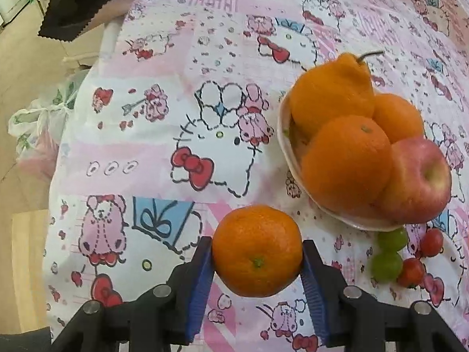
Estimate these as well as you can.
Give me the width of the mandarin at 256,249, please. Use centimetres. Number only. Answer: 4.0
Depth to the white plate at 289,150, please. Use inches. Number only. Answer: 8.7
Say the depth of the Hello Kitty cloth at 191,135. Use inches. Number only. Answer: 9.1
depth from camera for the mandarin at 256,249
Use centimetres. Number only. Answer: 9.8
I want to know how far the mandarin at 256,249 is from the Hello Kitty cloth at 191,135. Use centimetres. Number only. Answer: 16.5
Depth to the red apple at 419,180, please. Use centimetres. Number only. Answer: 17.0
